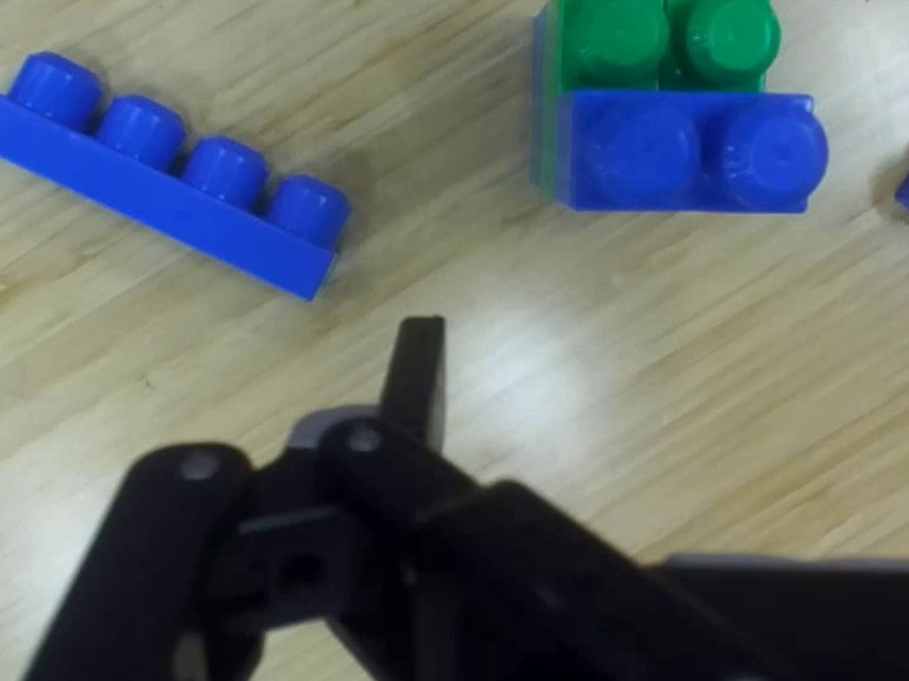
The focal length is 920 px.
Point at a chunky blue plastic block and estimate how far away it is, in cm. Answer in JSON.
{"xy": [108, 156], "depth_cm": 31.5}
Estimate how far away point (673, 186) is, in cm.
23.6
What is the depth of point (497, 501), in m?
0.095
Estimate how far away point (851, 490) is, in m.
0.377
